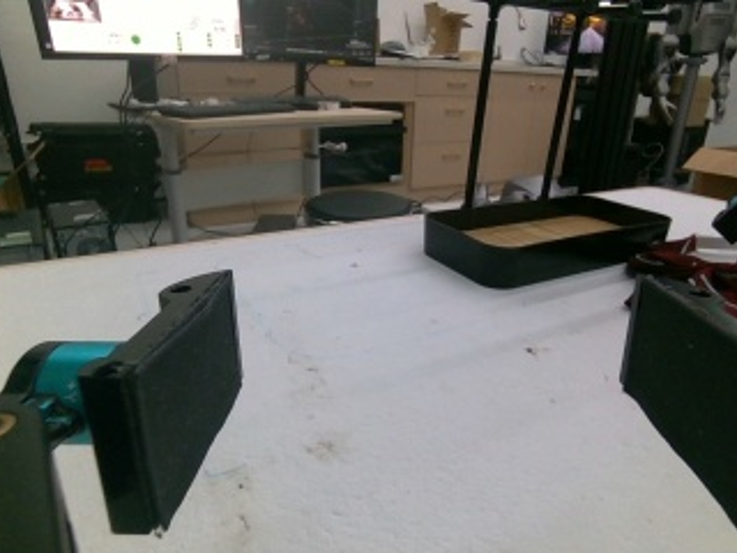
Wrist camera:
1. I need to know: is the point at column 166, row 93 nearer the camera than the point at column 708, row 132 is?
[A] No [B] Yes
B
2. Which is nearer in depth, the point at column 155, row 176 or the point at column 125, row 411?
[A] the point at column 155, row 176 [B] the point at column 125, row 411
B
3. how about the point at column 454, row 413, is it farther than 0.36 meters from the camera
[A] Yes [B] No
B
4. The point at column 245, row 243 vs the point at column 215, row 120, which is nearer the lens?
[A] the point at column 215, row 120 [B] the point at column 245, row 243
B
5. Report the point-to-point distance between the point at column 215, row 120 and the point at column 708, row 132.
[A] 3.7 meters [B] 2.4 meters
A
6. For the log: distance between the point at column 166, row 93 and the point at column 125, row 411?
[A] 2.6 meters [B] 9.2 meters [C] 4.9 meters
A
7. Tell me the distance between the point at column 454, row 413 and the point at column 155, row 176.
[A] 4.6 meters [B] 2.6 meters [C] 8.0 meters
B
